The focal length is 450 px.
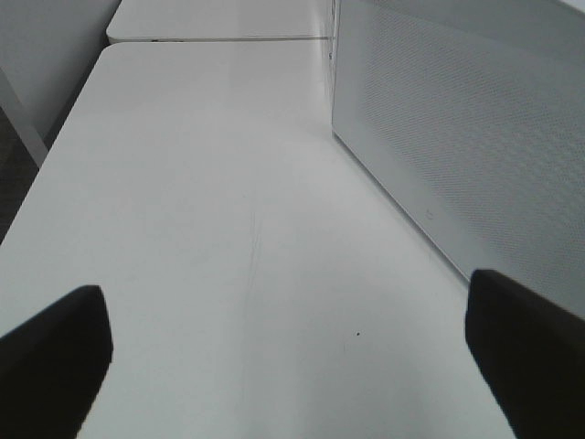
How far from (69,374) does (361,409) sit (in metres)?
0.291

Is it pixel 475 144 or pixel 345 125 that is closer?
pixel 475 144

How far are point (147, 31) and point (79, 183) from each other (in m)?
0.334

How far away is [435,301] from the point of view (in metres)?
0.403

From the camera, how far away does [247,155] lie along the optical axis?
535 mm

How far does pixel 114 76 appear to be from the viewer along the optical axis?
650mm

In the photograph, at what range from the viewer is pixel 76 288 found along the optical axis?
0.420 metres

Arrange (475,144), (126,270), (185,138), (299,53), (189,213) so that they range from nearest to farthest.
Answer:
(475,144) → (126,270) → (189,213) → (185,138) → (299,53)

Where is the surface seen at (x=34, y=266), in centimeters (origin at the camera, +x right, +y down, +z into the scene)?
(-24.7, 6.4, 43.8)

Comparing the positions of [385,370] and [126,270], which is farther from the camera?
[126,270]

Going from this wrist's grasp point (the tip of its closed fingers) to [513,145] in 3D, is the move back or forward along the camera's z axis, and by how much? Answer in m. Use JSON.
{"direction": "forward", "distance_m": 0.187}

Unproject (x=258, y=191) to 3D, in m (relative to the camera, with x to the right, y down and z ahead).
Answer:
(-0.036, -0.009, 0.496)

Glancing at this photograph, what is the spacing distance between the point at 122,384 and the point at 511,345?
1.110ft

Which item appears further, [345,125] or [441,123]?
[345,125]

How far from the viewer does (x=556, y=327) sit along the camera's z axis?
8.8cm

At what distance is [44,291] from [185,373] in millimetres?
161

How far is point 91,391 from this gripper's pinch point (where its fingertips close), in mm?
51

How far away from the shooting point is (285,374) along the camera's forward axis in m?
0.363

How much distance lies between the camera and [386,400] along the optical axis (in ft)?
1.145

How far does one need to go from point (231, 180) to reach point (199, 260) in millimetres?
109

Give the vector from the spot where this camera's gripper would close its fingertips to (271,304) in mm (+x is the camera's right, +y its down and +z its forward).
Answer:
(-18, 62, 284)

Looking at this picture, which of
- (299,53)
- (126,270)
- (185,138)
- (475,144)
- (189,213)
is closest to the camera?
(475,144)

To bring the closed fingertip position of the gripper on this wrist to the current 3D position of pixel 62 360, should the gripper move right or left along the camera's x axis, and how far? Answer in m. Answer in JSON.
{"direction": "left", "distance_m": 0.049}

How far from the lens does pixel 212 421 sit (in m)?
0.342

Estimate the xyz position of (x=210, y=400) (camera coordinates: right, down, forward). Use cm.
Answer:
(-6.2, 15.5, 35.2)

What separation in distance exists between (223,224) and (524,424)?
387mm

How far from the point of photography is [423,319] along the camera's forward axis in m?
0.392
